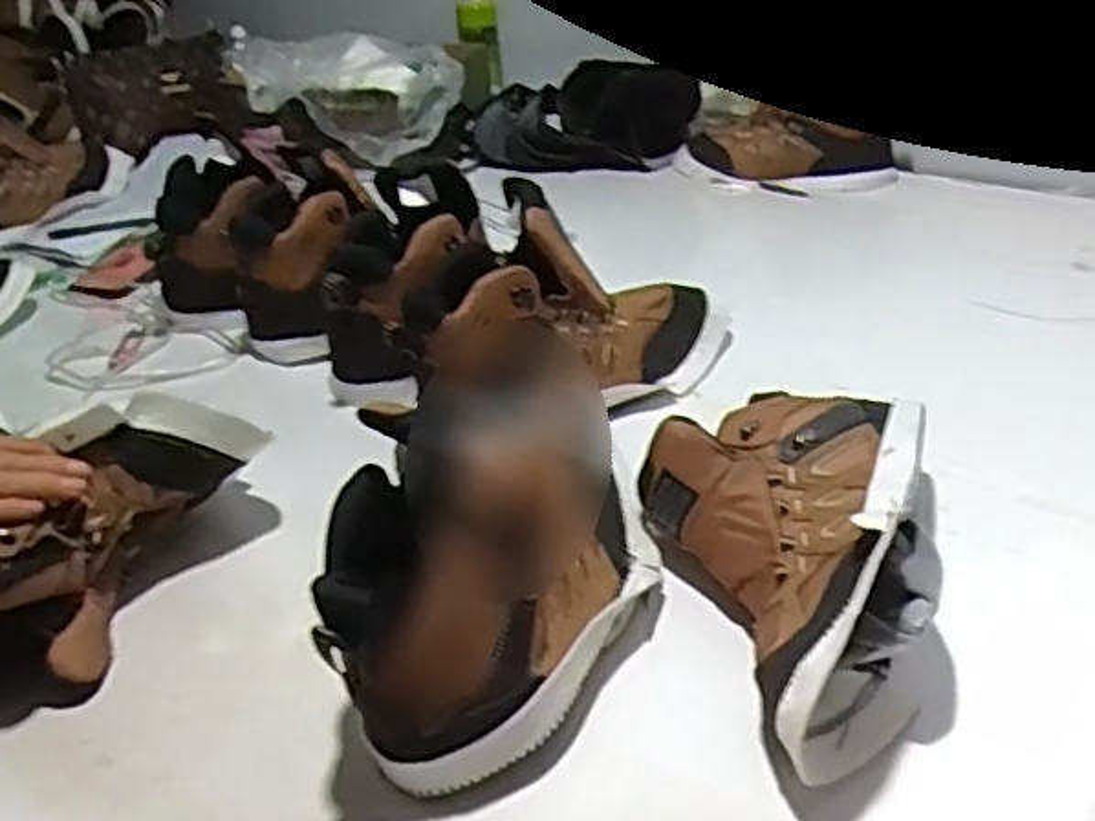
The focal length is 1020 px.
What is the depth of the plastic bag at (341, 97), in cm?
137.2
